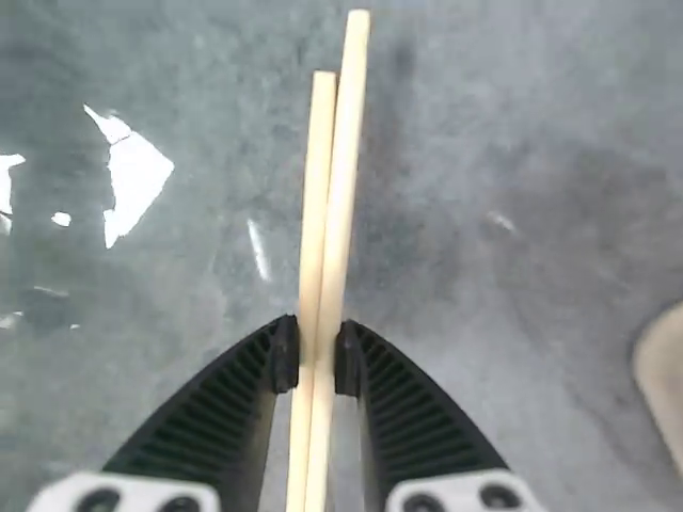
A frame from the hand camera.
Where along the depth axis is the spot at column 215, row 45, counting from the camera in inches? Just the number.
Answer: 4.6
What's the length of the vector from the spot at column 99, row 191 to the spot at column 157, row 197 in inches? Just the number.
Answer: 0.6
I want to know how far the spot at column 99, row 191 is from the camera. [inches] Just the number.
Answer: 5.1
